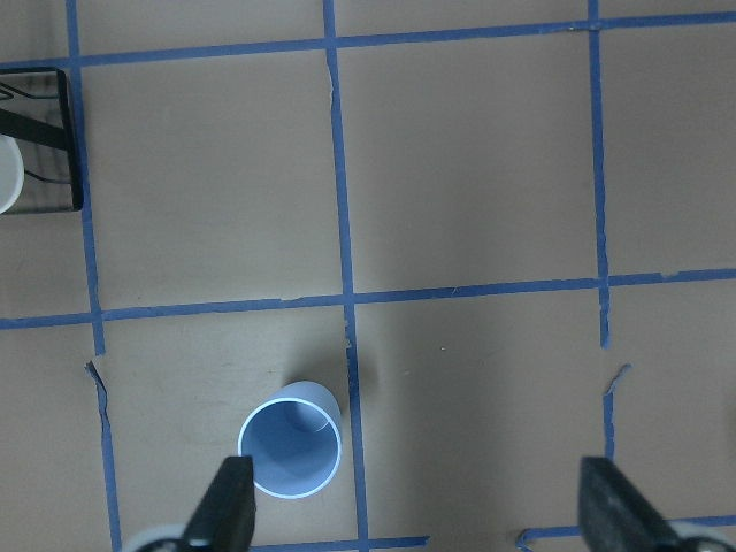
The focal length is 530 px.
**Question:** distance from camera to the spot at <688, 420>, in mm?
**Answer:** 507 mm

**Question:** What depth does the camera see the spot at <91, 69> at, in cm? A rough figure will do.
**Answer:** 50 cm

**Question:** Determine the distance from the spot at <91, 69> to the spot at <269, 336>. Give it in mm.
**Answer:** 299 mm

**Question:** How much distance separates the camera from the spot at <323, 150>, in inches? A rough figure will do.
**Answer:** 20 in

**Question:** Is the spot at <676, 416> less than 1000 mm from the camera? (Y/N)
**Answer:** Y

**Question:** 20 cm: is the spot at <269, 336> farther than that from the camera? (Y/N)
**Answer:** Y

